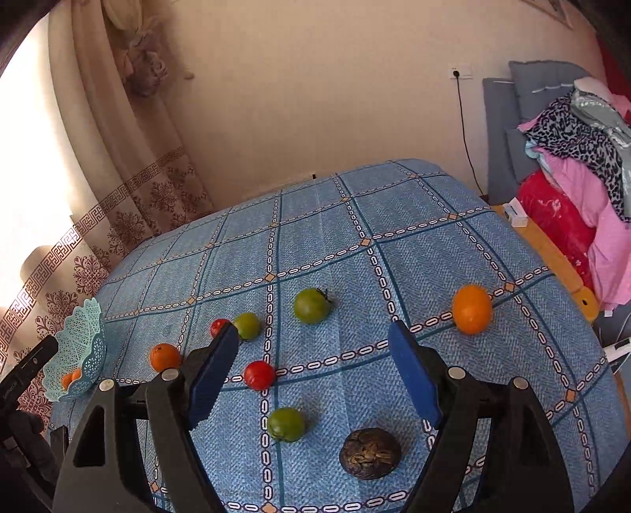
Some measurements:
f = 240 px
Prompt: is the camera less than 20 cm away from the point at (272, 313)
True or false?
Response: False

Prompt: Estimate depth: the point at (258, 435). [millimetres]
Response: Around 162 mm

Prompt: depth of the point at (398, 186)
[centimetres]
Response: Around 36.8 cm

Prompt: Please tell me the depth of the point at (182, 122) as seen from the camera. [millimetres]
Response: Around 971 mm

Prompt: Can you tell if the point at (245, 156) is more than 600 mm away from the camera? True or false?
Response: True

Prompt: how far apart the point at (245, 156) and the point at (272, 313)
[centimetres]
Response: Around 110.2 cm

